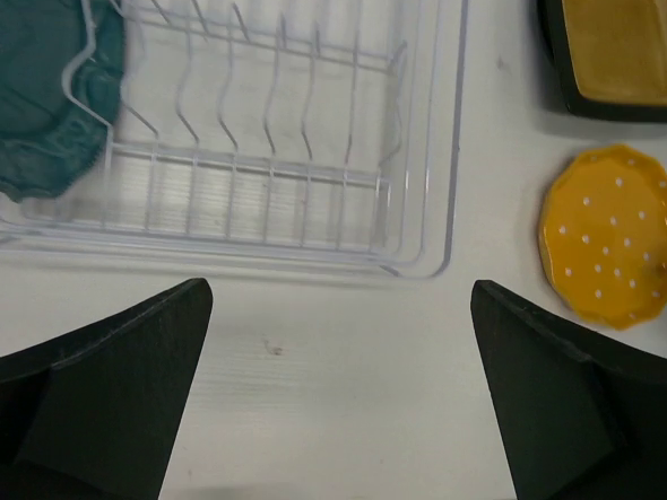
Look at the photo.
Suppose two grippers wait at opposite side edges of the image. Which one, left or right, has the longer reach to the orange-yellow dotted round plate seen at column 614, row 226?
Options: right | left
left

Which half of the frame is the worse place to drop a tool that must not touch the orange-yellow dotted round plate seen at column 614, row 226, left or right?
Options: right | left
right

